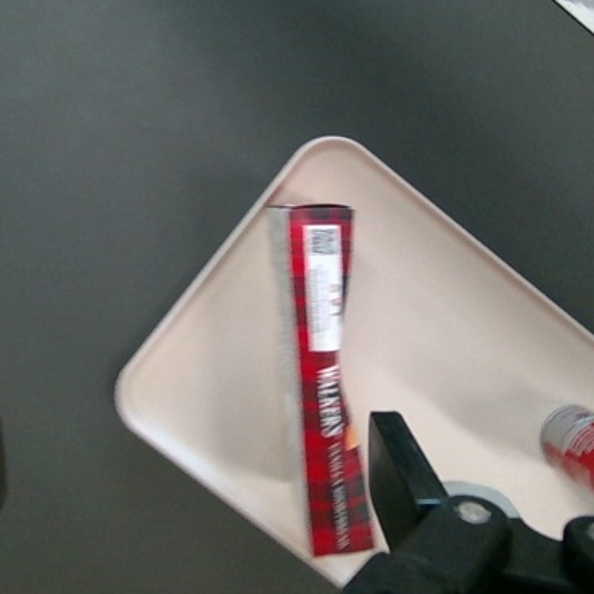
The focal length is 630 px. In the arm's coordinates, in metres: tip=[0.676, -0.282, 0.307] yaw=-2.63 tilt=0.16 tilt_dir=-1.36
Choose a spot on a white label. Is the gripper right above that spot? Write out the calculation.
White label: pixel (322, 240)
Going straight down, the gripper lands at: (190, 284)
Gap right in the picture ≈ 0.077 m
Gap up in the picture ≈ 0.035 m
Picture right, in the arm's axes = (cos(yaw), sin(yaw)) = (cos(-2.63), sin(-2.63)) = (-0.872, -0.490)
Picture up, in the arm's axes = (-sin(yaw), cos(yaw)) = (0.490, -0.872)
Move = gap right × picture right + gap up × picture up = 0.077 × (-0.872, -0.490) + 0.035 × (0.490, -0.872) = (-0.050, -0.068) m
Goal = tip + move = (0.676, -0.282) + (-0.050, -0.068) = (0.626, -0.350) m
Distance to move = √((-0.050)² + (-0.068)²) = 0.084 m
Lined up (within 0.02 m)? 0.084 ≥ 0.02, so no
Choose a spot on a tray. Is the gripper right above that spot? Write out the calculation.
Tray: pixel (454, 345)
Going straight down, the gripper lands at: (190, 284)
Gap right in the picture ≈ 0.199 m
Gap up in the picture ≈ -0.051 m
Picture right, in the arm's axes = (cos(yaw), sin(yaw)) = (cos(-2.63), sin(-2.63)) = (-0.872, -0.490)
Picture up, in the arm's axes = (-sin(yaw), cos(yaw)) = (0.490, -0.872)
Move = gap right × picture right + gap up × picture up = 0.199 × (-0.872, -0.490) + (-0.051) × (0.490, -0.872) = (-0.199, -0.053) m
Goal = tip + move = (0.676, -0.282) + (-0.199, -0.053) = (0.477, -0.335) m
Distance to move = √((-0.199)² + (-0.053)²) = 0.206 m
Lined up (within 0.02 m)? 0.206 ≥ 0.02, so no
